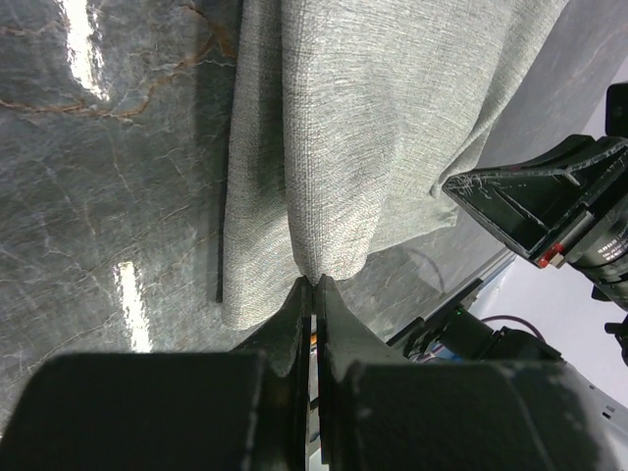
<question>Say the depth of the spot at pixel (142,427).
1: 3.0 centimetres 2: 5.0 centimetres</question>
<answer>1</answer>
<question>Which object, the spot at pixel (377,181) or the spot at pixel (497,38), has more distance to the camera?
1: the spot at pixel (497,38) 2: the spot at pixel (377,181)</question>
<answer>1</answer>
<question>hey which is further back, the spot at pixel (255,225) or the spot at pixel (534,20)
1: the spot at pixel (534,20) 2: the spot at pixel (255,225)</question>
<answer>1</answer>
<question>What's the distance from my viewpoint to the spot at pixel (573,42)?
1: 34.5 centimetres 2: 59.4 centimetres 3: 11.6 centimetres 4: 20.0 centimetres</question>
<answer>1</answer>
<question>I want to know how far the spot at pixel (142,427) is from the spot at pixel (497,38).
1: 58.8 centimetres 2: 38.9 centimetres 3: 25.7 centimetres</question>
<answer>3</answer>
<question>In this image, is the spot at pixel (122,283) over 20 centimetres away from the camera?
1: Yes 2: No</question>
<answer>2</answer>
